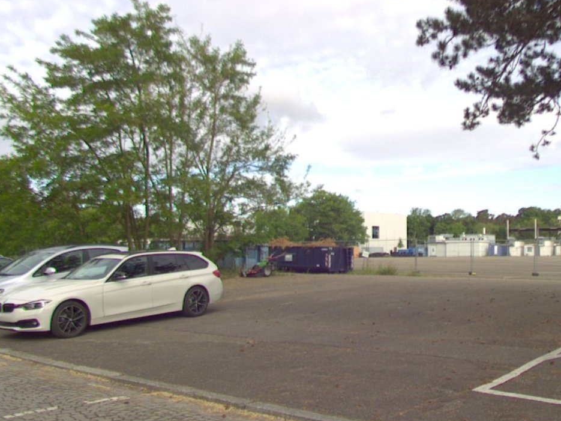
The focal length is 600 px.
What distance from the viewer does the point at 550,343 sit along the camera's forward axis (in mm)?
8183

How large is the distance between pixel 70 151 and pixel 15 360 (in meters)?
12.2

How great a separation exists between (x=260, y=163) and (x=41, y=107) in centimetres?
887

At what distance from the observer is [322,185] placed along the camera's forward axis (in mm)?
25645

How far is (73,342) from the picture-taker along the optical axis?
419 inches

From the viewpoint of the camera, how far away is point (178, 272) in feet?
42.2

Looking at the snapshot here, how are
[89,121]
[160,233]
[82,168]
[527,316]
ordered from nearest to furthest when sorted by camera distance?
[527,316]
[82,168]
[89,121]
[160,233]

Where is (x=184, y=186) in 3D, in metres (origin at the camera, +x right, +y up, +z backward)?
(-3.79, 0.93, -24.76)

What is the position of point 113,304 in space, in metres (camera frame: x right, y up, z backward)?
(-3.11, -1.74, -11.68)

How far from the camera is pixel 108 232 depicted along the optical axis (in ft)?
66.4

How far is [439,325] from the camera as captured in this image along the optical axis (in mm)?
10574

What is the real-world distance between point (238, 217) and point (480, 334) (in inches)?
696

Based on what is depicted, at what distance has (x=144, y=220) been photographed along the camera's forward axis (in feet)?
77.1

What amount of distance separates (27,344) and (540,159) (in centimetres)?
1019

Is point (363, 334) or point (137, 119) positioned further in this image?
point (137, 119)

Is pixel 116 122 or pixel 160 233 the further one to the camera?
pixel 160 233

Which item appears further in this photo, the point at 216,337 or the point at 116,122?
the point at 116,122

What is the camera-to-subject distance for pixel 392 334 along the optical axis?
9.80 m

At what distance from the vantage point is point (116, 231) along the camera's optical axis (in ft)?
75.8

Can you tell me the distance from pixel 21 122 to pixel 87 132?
6.27 feet

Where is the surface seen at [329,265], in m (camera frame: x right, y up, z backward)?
(2.87, -3.06, -34.18)

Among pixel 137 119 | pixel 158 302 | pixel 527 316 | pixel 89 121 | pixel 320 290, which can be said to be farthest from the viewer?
pixel 89 121

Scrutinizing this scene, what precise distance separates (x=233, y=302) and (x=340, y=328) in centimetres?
579
